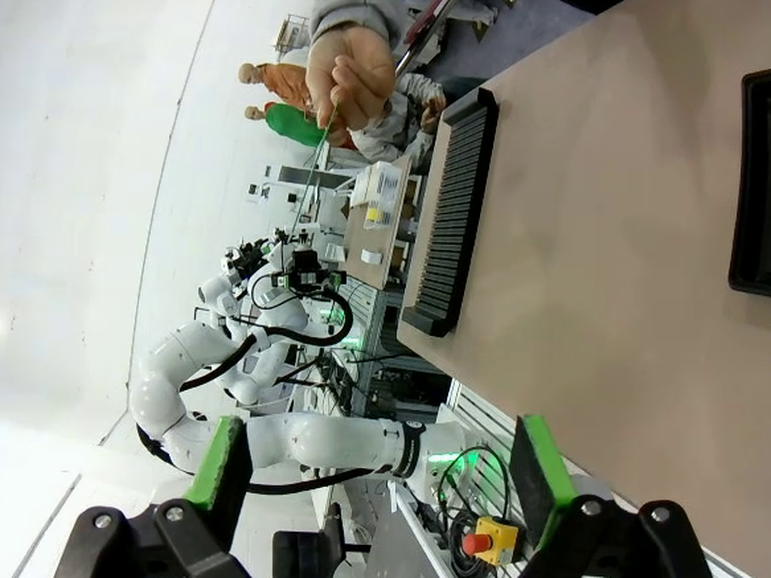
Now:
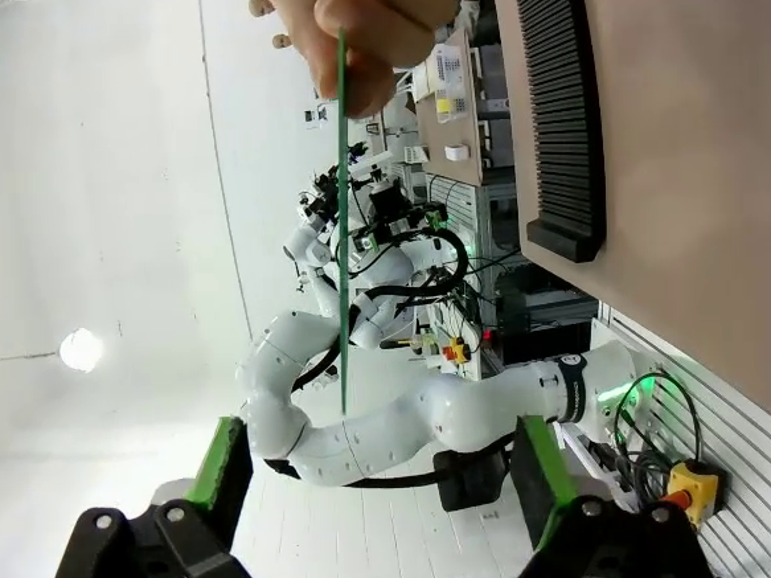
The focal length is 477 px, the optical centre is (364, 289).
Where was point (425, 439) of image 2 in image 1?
[280, 457]
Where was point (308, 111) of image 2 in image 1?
[254, 185]
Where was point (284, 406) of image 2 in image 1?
[174, 394]
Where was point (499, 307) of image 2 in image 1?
[370, 402]
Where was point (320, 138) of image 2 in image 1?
[256, 213]
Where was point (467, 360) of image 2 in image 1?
hidden
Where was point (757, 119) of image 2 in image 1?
[565, 243]
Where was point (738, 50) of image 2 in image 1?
[566, 199]
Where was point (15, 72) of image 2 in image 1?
[14, 39]
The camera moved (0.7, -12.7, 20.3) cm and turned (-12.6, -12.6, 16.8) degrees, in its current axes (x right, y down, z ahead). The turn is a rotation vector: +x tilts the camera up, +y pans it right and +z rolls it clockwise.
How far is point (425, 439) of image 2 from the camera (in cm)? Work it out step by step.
In image 1: (280, 457)
Lens distortion: too large to triangulate
Estimated depth ≈ 80.5 cm
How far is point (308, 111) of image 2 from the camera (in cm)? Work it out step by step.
In image 1: (254, 185)
Lens distortion: too large to triangulate
Estimated depth ≈ 456.5 cm
